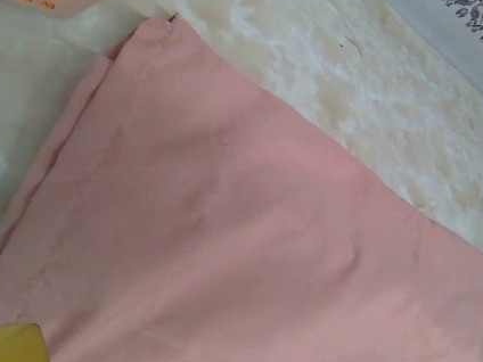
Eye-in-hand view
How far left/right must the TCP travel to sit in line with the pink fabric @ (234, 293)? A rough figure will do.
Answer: Around 2 centimetres left.
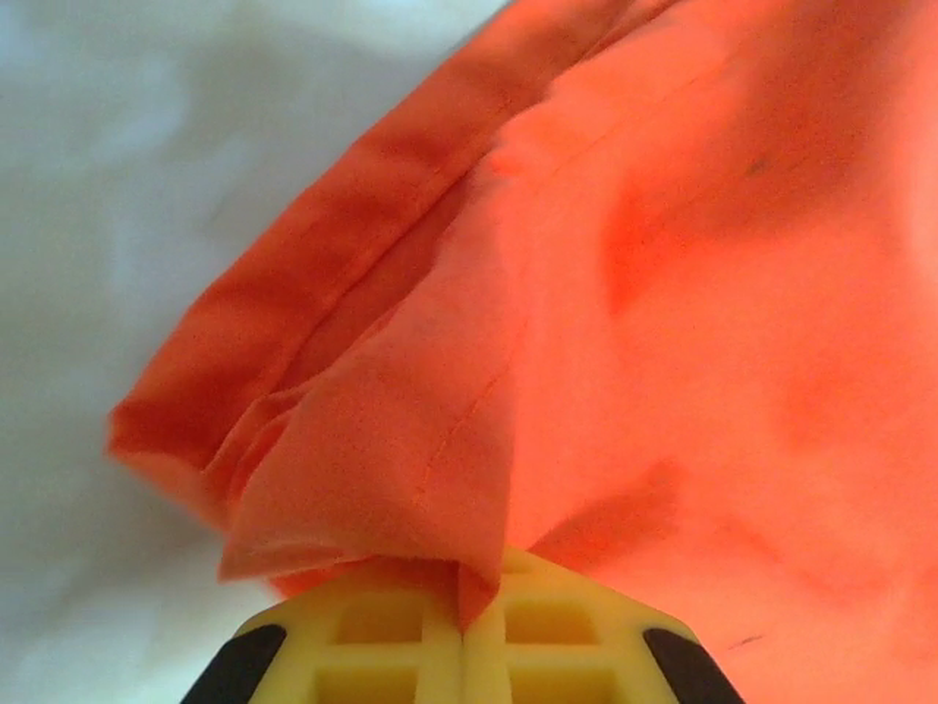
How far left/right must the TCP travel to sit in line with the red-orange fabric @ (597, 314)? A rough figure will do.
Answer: Around 3 centimetres right.
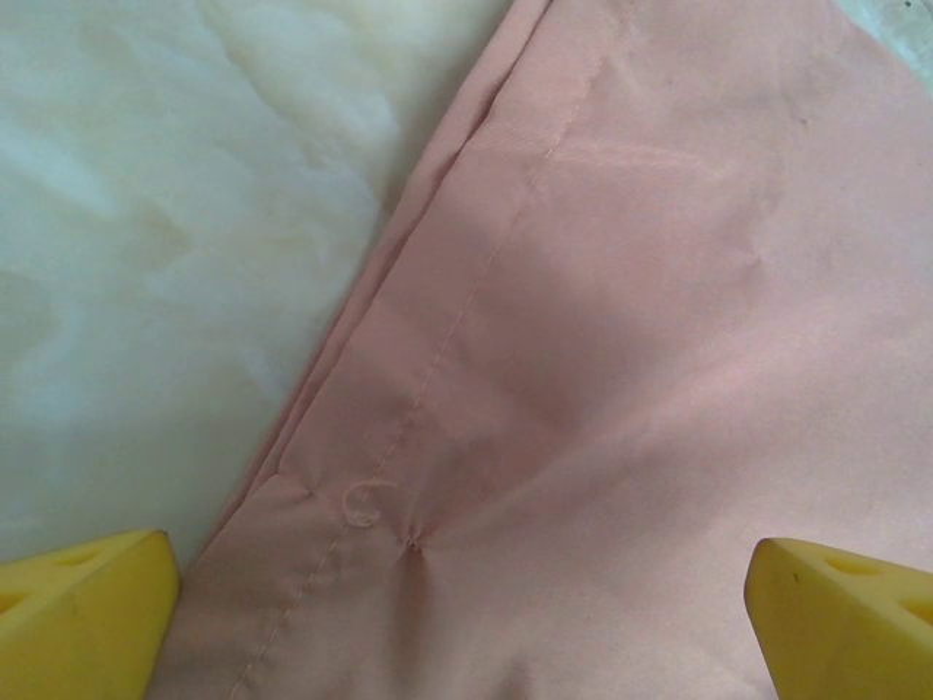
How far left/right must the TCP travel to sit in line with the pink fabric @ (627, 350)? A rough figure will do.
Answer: Around 4 centimetres right.
